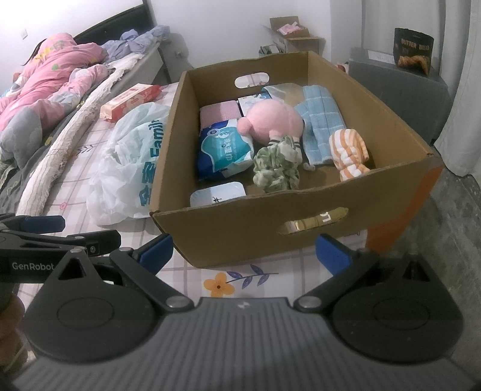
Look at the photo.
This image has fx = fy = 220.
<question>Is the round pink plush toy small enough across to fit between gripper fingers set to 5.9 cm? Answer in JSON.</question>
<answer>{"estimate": false}</answer>
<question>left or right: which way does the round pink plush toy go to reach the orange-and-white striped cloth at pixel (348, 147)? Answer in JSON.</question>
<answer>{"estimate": "right"}</answer>
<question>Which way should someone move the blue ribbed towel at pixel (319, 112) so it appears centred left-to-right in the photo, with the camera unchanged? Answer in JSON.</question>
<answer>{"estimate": "left"}</answer>
